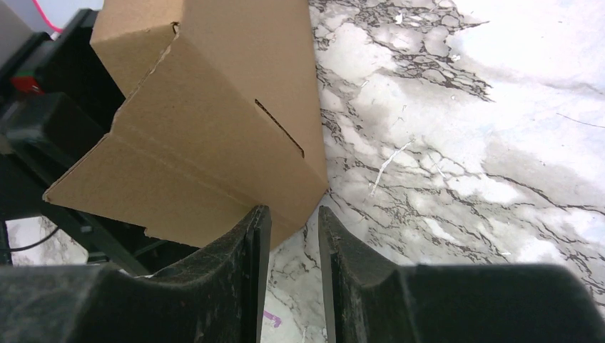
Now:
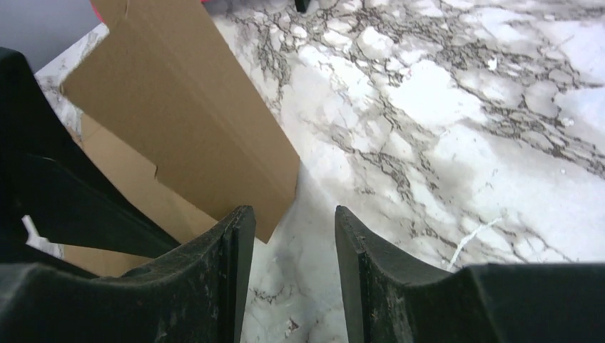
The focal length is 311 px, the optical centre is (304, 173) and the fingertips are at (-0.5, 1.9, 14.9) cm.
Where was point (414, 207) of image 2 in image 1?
[345, 147]
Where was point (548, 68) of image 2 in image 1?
[441, 15]
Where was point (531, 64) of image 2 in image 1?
[428, 14]
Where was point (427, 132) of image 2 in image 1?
[351, 84]
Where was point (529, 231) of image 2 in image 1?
[430, 148]
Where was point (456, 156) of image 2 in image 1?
[375, 100]
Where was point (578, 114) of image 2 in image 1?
[463, 50]
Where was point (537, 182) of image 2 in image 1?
[435, 109]
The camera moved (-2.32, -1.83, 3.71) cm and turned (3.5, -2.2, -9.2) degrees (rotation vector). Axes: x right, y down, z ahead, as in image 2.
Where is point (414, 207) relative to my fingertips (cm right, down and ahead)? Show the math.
Same point in image 1: (345, 147)
Lens distortion: small
Without the rotation = (345, 147) rotated by (-3.5, 2.2, 9.2) degrees = (359, 174)
Disparity in x = 359 - 414 = -55 px
Pixels from centre = 359 - 304 = 55 px
Depth = (focal length * move right - pixels from centre * move ahead) / disparity = (311 * (-2.32) - 55 * 3.71) / (-55) = (-721.52 - 204.05) / (-55) = -925.57 / (-55) = 16.8 cm
Right of the camera = (x - centre x) * depth / focal length = (414 - 304) * 16.8 / 311 = 5.9 cm
Down from the camera = (y - centre y) * depth / focal length = (207 - 173) * 16.8 / 311 = 1.8 cm
From the fingertips = (right, down, depth) - fingertips = (5.9, 1.8, 16.8) - (-0.5, 1.9, 14.9) = (6.4, -0.1, 1.9) cm
Would the fingertips close on that exact spot? no
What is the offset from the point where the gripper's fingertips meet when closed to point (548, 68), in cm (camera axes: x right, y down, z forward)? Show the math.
Same point in image 1: (441, 15)
Lens distortion: small
Without the rotation = (441, 15) rotated by (-3.5, 2.2, 9.2) degrees = (474, 60)
Disparity in x = 474 - 548 = -74 px
Pixels from centre = 474 - 304 = 170 px
Depth = (focal length * move right - pixels from centre * move ahead) / disparity = (311 * (-2.32) - 170 * 3.71) / (-74) = (-721.52 - 630.7) / (-74) = -1352.22 / (-74) = 18.3 cm
Right of the camera: about 14.6 cm
Down from the camera: about -6.2 cm
From the fingertips = (right, down, depth) - fingertips = (14.6, -6.2, 18.3) - (-0.5, 1.9, 14.9) = (15.1, -8.1, 3.4) cm
Would the fingertips close on that exact spot? no
